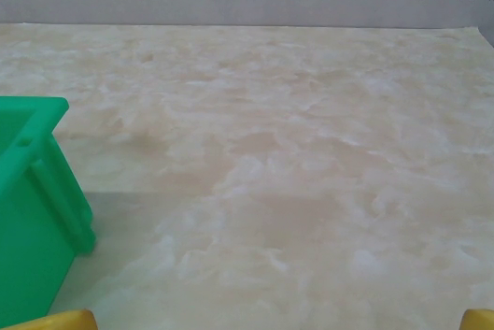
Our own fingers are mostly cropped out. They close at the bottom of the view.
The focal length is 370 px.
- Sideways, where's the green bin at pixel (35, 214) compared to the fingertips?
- Left: 10.9 cm.
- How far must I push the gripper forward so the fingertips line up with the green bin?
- 7.4 cm.
